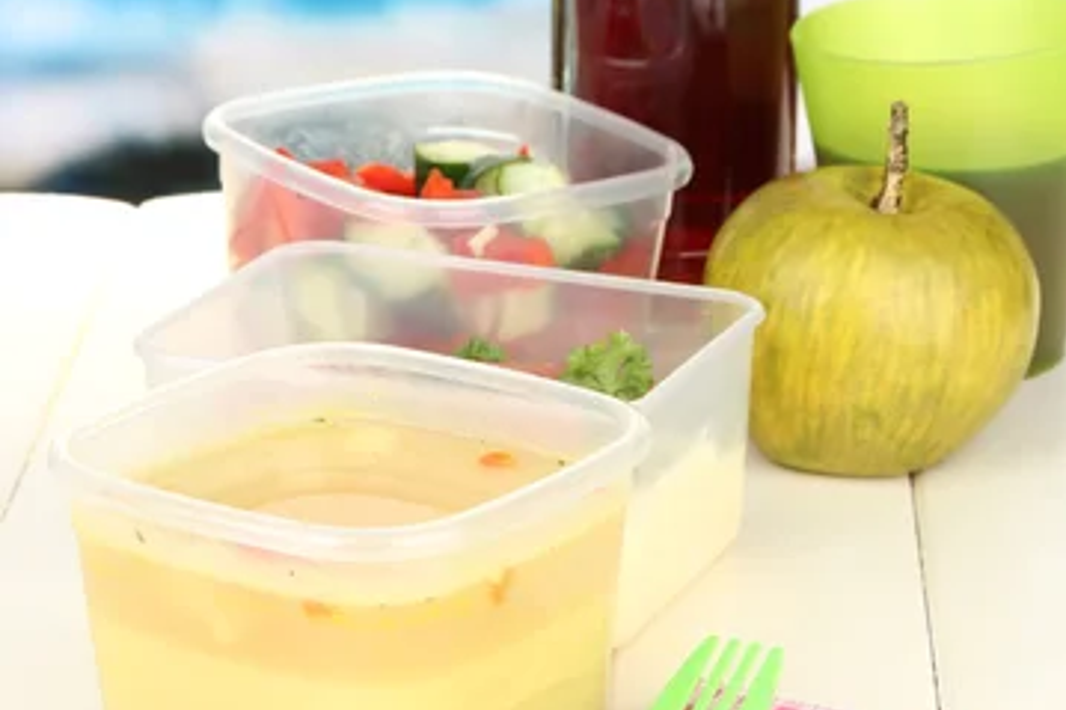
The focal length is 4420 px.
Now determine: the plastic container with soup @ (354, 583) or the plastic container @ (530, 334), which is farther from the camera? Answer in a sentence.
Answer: The farther one is the plastic container.
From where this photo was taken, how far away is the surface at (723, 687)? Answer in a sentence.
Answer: Its depth is about 40.7 in.
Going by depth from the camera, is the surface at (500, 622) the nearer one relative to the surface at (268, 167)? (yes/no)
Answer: Yes
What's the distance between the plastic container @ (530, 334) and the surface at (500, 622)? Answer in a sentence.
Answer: They're about 7.5 in apart.
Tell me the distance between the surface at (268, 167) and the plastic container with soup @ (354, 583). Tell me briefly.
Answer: Estimated: 11.0 in.
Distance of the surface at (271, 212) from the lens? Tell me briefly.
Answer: Somewhere near 47.8 in.
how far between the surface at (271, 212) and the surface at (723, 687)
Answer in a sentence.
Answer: It comes to 9.6 in.
